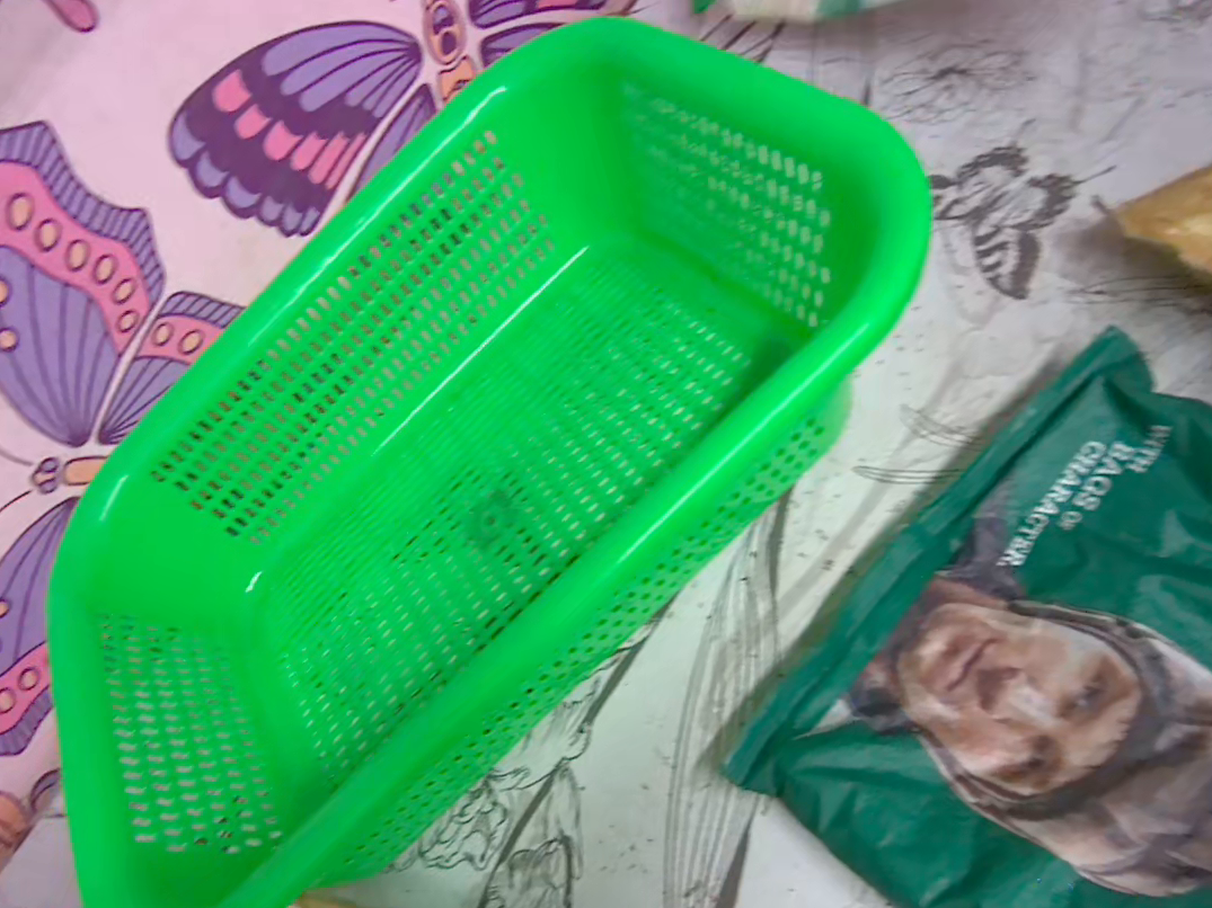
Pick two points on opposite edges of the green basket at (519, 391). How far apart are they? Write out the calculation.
True size ≈ 36.3 cm
Edges: (70, 815), (830, 96)
Size in pixels = √((830 − 70)² + (815 − 96)²) = 1046 px
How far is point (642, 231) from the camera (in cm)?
38.5
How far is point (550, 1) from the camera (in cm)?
50.0
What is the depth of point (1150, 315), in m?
0.278
